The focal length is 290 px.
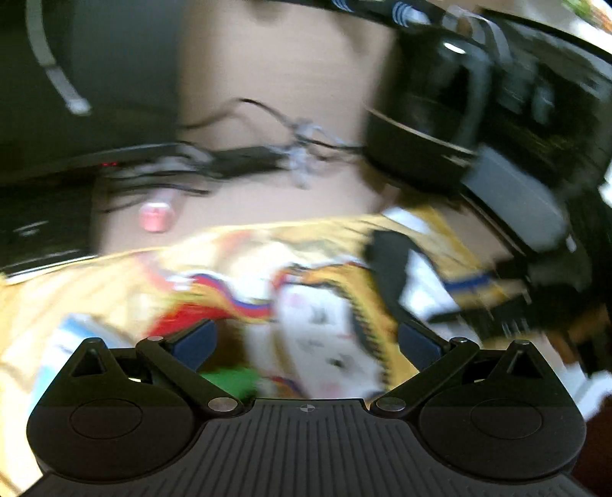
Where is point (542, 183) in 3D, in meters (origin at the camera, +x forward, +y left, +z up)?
(0.371, -0.422, 0.122)

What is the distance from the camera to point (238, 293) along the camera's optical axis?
277mm

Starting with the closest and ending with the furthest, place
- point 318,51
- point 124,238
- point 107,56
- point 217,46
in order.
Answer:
1. point 107,56
2. point 124,238
3. point 217,46
4. point 318,51

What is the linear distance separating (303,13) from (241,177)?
0.301 metres

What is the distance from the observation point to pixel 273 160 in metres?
0.452

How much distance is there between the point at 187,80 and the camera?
0.369 meters

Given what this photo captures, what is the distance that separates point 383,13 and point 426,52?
137 millimetres

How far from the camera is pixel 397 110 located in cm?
34.3

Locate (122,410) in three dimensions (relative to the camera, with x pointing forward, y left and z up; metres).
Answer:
(0.049, 0.042, -0.037)

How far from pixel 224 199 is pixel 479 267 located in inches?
15.13

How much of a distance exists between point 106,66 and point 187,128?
0.223 meters

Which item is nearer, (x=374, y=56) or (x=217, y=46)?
(x=217, y=46)

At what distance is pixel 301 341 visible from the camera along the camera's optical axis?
0.822 feet

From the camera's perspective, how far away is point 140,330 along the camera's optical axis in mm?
225

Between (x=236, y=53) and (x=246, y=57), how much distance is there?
1.8 cm

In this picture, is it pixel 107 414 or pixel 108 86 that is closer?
pixel 107 414

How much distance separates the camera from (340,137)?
53.7 centimetres

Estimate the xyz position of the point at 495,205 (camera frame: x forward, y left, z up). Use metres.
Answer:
(0.436, -0.345, 0.086)

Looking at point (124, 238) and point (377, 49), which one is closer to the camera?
point (124, 238)

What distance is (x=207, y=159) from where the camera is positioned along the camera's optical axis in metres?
0.412

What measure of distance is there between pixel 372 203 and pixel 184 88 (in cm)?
35.8

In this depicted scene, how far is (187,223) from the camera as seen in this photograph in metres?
0.341

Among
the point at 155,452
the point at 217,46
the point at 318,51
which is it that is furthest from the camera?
the point at 318,51
